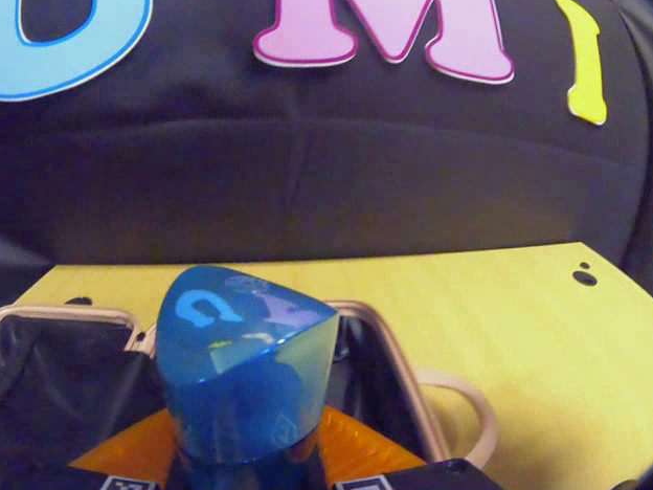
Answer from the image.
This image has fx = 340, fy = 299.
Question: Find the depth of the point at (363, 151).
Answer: In camera coordinates, the point at (363, 151) has a depth of 40.5cm.

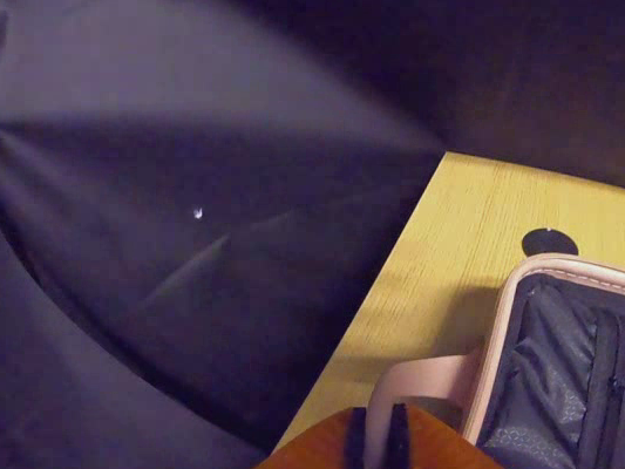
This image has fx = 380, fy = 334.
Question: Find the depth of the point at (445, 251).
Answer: In camera coordinates, the point at (445, 251) has a depth of 28.6cm.

